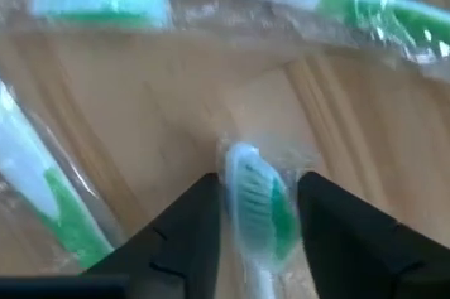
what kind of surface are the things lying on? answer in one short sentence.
they're on a light brown surface with a wood grain look.
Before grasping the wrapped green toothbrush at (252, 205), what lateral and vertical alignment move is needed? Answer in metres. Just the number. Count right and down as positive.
[-0.004, 0.001]
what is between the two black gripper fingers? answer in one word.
toothbrush
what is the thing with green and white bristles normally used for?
cleaning teeth
